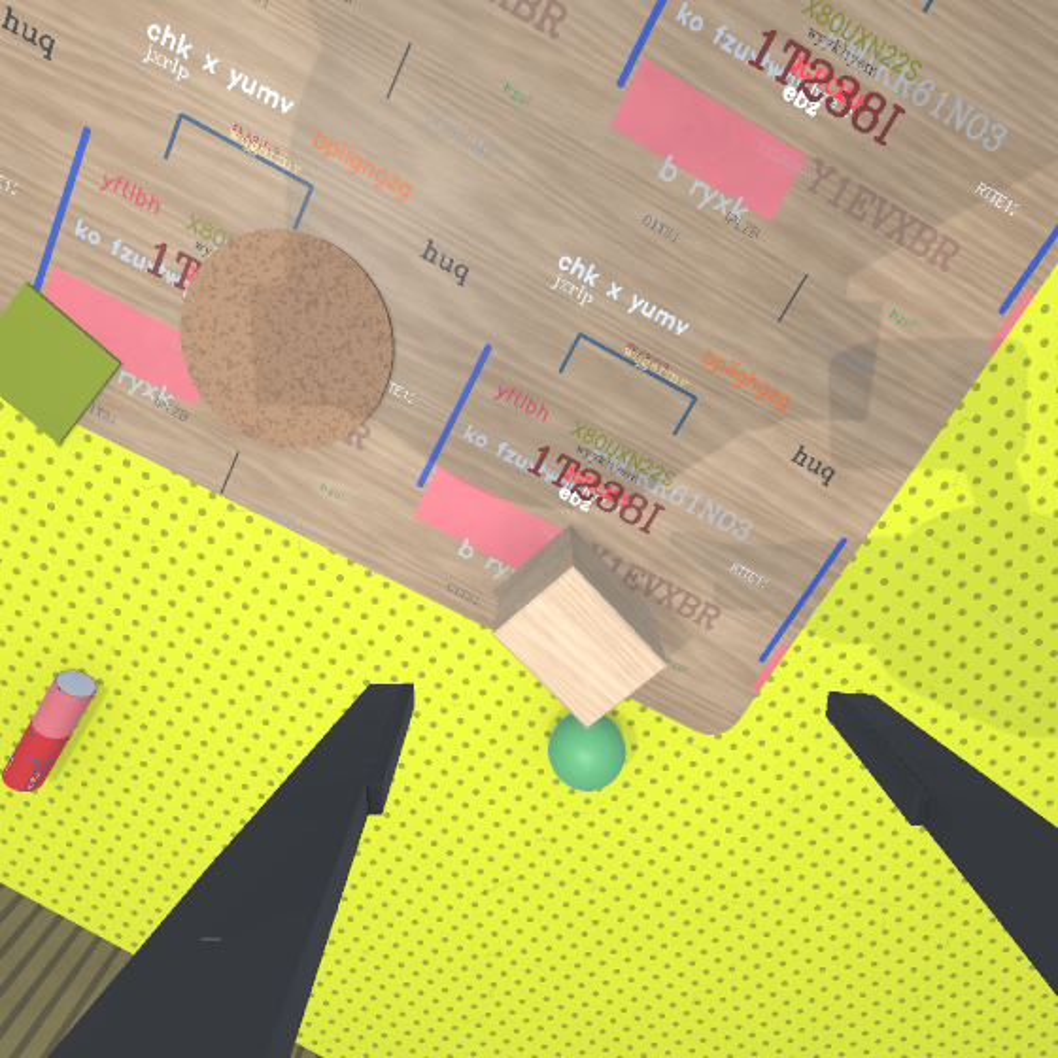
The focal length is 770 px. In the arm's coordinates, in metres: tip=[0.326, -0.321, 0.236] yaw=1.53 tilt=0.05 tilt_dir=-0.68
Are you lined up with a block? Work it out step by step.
Block: at (579, 628)
Going straight down, the gripper lands at: (577, 443)
Gap right in the image ≈ 0.002 m
Gap up in the image ≈ -0.068 m
Image right, in the arm's axes = (cos(yaw), sin(yaw)) = (cos(1.53), sin(1.53)) = (0.041, 0.999)
Image up, in the arm's axes = (-sin(yaw), cos(yaw)) = (-0.999, 0.041)
Move = gap right · image right + gap up · image up = 0.002 · (0.041, 0.999) + (-0.068) · (-0.999, 0.041) = (0.068, -0.001) m
Target = tip + move = (0.326, -0.321) + (0.068, -0.001) = (0.394, -0.322) m
Distance to move = √(0.068² + (-0.001)²) = 0.068 m
Lined up (within 0.02 m)? 0.068 ≥ 0.02, so no
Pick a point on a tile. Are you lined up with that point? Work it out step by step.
Tile: at (50, 363)
Going straight down, the gripper lands at: (577, 443)
Gap right in the image ≈ -0.249 m
Gap up in the image ≈ 0.031 m
Image right, in the arm's axes = (cos(yaw), sin(yaw)) = (cos(1.53), sin(1.53)) = (0.041, 0.999)
Image up, in the arm's axes = (-sin(yaw), cos(yaw)) = (-0.999, 0.041)
Move = gap right · image right + gap up · image up = -0.249 · (0.041, 0.999) + 0.031 · (-0.999, 0.041) = (-0.041, -0.247) m
Target = tip + move = (0.326, -0.321) + (-0.041, -0.247) = (0.285, -0.568) m
Distance to move = √((-0.041)² + (-0.247)²) = 0.250 m
Lined up (within 0.02 m)? 0.250 ≥ 0.02, so no
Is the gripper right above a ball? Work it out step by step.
Ball: at (586, 752)
Going straight down, the gripper lands at: (577, 443)
Gap right in the image ≈ 0.010 m
Gap up in the image ≈ -0.146 m
Image right, in the arm's axes = (cos(yaw), sin(yaw)) = (cos(1.53), sin(1.53)) = (0.041, 0.999)
Image up, in the arm's axes = (-sin(yaw), cos(yaw)) = (-0.999, 0.041)
Move = gap right · image right + gap up · image up = 0.010 · (0.041, 0.999) + (-0.146) · (-0.999, 0.041) = (0.146, 0.004) m
Target = tip + move = (0.326, -0.321) + (0.146, 0.004) = (0.472, -0.317) m
Distance to move = √(0.146² + 0.004²) = 0.146 m
Lined up (within 0.02 m)? 0.146 ≥ 0.02, so no
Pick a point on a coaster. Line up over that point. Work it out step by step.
Coaster: at (286, 339)
Going straight down, the gripper lands at: (577, 443)
Gap right in the image ≈ -0.136 m
Gap up in the image ≈ 0.044 m
Image right, in the arm's axes = (cos(yaw), sin(yaw)) = (cos(1.53), sin(1.53)) = (0.041, 0.999)
Image up, in the arm's axes = (-sin(yaw), cos(yaw)) = (-0.999, 0.041)
Move = gap right · image right + gap up · image up = -0.136 · (0.041, 0.999) + 0.044 · (-0.999, 0.041) = (-0.050, -0.134) m
Target = tip + move = (0.326, -0.321) + (-0.050, -0.134) = (0.276, -0.455) m
Distance to move = √((-0.050)² + (-0.134)²) = 0.143 m
Lined up to begin with (within 0.02 m)? 0.143 ≥ 0.02, so no
